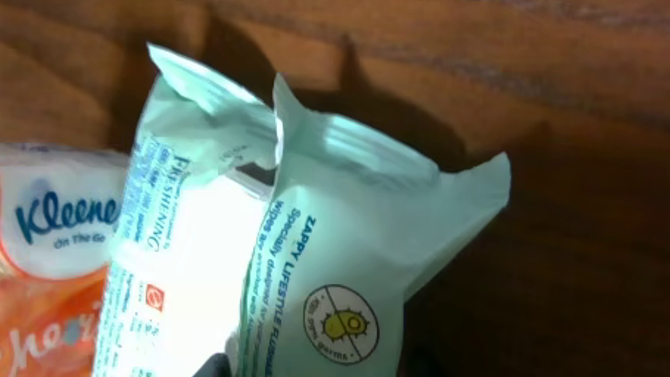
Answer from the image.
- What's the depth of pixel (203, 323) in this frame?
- 8.5 cm
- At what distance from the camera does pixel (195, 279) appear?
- 8.5 cm
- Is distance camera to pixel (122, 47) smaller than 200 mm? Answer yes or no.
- yes
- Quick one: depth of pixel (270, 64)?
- 11.2 cm
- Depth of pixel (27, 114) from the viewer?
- 15.7 cm
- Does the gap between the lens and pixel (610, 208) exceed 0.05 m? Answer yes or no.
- yes
